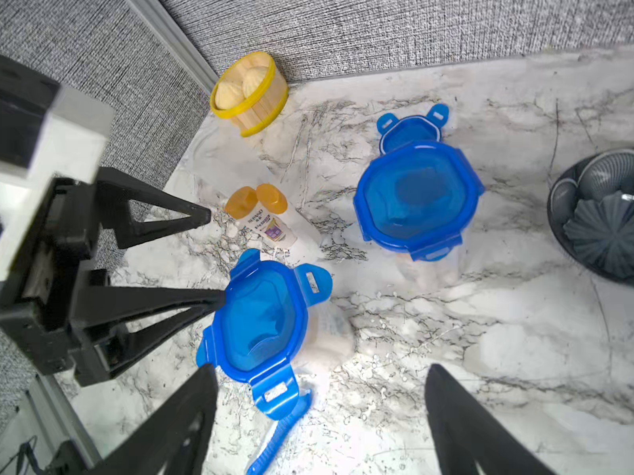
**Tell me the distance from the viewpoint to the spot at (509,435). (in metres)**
0.064m

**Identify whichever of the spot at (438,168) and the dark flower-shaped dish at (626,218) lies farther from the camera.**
the dark flower-shaped dish at (626,218)

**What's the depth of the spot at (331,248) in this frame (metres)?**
0.382m

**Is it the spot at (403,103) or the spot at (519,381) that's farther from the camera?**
the spot at (403,103)

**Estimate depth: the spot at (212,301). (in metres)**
0.191m

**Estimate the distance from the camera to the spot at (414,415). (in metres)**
0.263m

